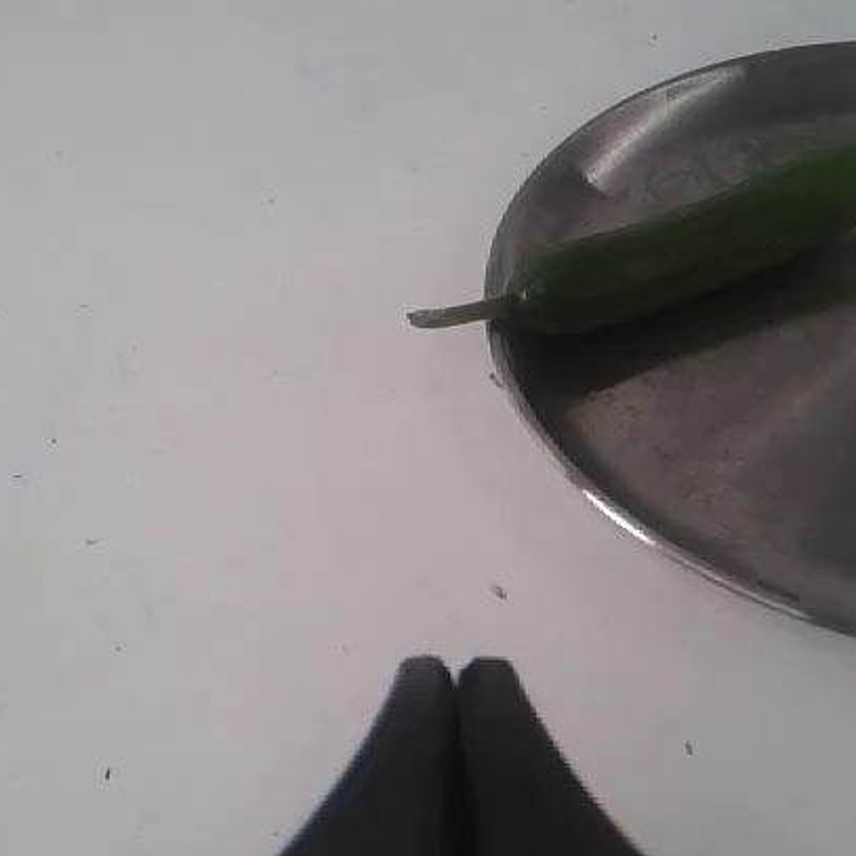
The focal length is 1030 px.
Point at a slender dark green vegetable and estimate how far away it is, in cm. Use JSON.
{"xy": [606, 278], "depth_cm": 28.0}
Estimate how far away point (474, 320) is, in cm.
29.3
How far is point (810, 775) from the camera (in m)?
0.210
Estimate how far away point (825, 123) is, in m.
0.352
